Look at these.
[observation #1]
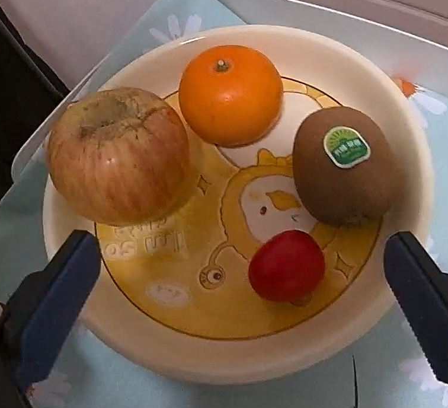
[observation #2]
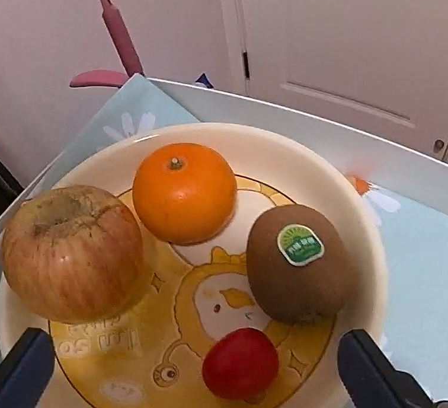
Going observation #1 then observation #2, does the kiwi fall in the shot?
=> Yes.
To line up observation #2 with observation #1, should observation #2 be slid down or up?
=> Up.
